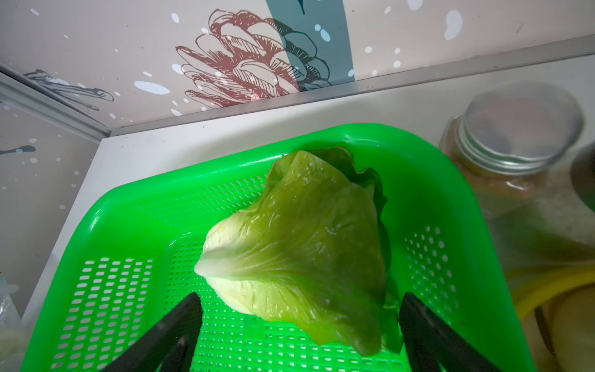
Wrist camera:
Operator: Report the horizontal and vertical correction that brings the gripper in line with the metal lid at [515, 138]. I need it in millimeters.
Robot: right: 101 millimetres / up: 62 millimetres
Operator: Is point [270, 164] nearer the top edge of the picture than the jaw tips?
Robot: yes
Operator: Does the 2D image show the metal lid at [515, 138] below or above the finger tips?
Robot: above
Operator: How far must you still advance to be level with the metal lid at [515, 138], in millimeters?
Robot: 35 millimetres
